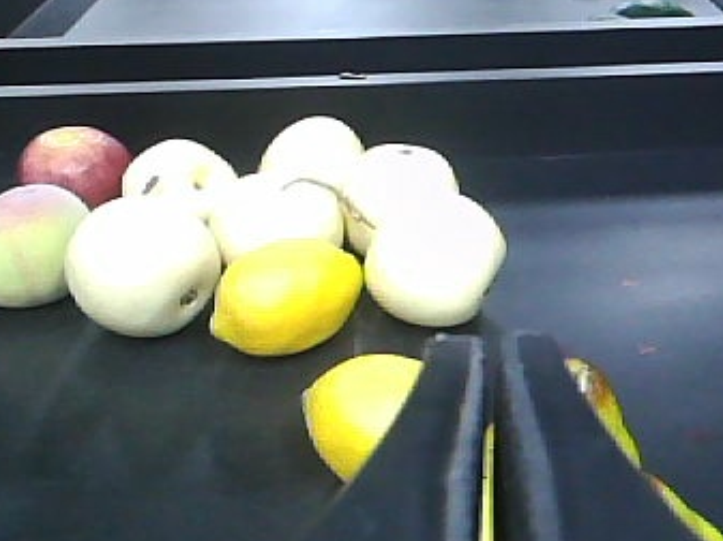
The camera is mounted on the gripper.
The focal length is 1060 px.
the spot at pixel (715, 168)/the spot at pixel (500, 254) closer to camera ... spot at pixel (500, 254)
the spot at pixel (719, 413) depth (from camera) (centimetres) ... 57
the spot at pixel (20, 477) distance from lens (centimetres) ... 57
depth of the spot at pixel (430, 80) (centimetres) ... 84
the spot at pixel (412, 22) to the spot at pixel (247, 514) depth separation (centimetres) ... 67
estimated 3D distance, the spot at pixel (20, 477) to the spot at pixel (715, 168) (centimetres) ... 55
